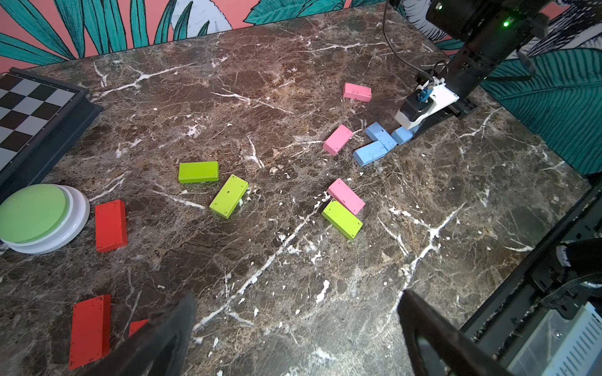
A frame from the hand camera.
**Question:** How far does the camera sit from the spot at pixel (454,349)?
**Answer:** It's about 6.4 cm away.

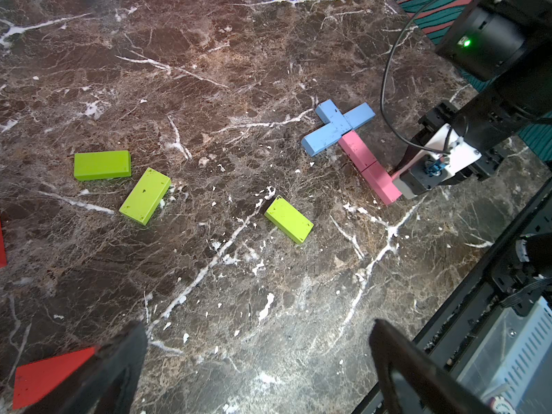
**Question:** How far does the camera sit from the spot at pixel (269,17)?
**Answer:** It's about 44.4 cm away.

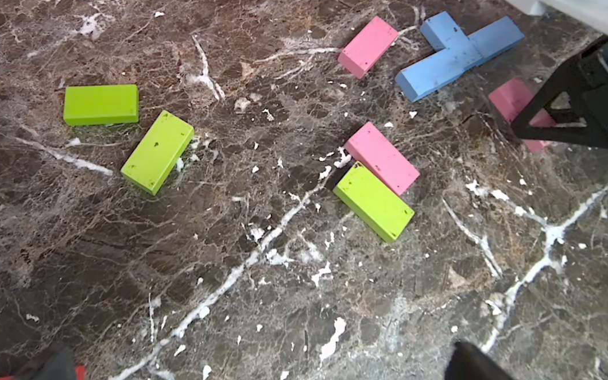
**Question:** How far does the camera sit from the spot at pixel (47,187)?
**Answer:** It's about 28.4 cm away.

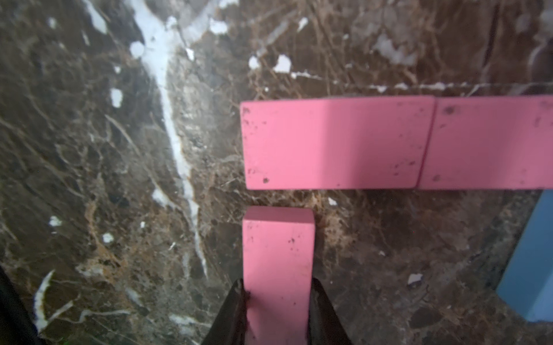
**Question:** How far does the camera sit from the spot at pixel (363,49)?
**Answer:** It's about 6.7 cm away.

